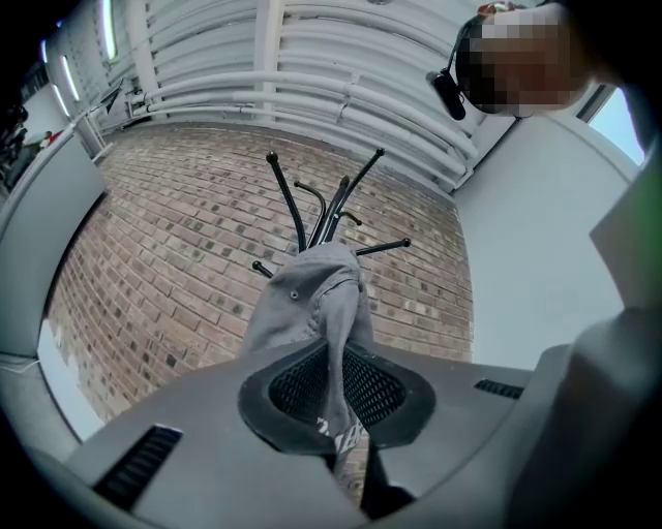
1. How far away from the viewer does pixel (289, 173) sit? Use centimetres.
81 cm
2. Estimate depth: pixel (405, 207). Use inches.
36 in
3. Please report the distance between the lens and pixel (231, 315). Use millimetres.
475 mm
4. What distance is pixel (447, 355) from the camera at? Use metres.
0.58 m
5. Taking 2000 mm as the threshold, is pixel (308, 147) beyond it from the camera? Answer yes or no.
No
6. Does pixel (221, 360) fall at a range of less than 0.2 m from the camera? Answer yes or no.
No
